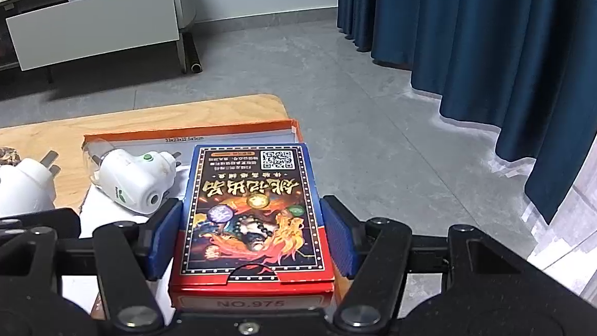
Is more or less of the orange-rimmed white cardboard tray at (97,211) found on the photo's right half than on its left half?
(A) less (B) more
(A)
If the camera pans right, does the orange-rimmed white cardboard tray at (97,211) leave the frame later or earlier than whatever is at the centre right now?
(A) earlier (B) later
(A)
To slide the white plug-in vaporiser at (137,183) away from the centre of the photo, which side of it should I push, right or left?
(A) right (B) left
(A)
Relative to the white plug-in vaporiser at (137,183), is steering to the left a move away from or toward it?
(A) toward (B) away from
(A)
